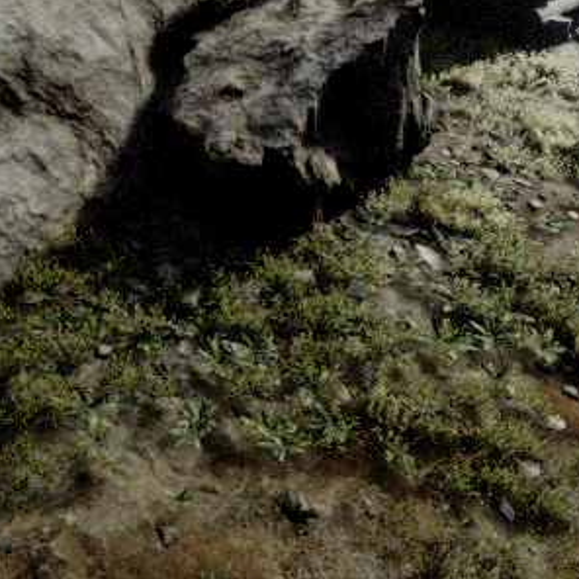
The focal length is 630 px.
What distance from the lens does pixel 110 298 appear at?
358 cm

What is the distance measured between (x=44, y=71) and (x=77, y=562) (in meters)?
3.03

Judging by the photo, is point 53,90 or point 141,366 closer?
point 141,366

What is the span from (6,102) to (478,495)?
3.48 meters

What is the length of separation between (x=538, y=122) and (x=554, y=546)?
5.07m

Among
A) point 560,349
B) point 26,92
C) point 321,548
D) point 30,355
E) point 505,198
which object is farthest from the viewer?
point 505,198

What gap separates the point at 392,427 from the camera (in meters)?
3.17

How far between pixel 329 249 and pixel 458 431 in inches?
69.6

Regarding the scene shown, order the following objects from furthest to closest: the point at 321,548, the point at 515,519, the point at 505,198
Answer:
the point at 505,198 > the point at 515,519 > the point at 321,548

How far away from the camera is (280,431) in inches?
119

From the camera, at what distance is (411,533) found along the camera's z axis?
258cm

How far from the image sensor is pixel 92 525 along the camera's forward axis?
8.49 feet

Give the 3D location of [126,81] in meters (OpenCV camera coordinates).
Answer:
(-1.09, -1.39, 4.67)

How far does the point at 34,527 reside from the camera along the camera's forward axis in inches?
101

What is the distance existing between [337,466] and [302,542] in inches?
17.8

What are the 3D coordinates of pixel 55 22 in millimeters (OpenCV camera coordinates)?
(-1432, -1637, 4357)

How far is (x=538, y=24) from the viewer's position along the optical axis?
27.6ft

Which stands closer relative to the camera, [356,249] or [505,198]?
[356,249]

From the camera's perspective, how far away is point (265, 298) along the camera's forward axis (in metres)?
3.87

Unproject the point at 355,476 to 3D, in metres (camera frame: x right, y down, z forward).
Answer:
(0.32, 0.90, 2.90)

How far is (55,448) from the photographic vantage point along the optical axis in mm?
2880

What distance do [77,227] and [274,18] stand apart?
6.89 feet
